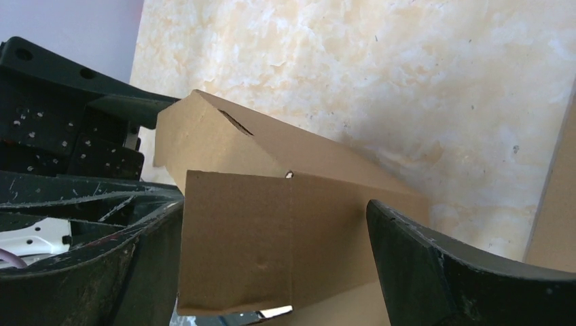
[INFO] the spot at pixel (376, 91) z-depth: 288 mm.
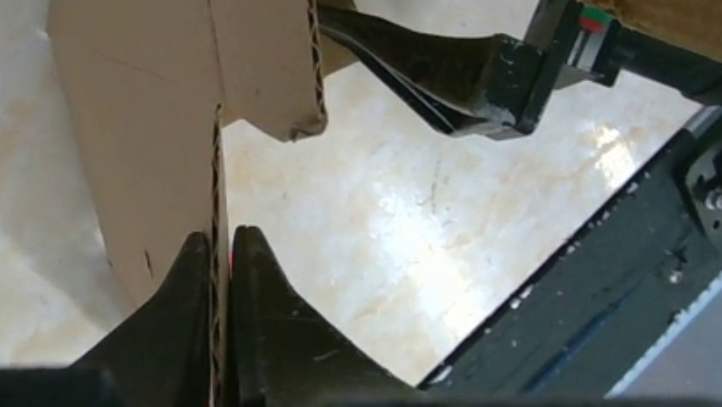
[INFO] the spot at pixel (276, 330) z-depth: 95 mm.
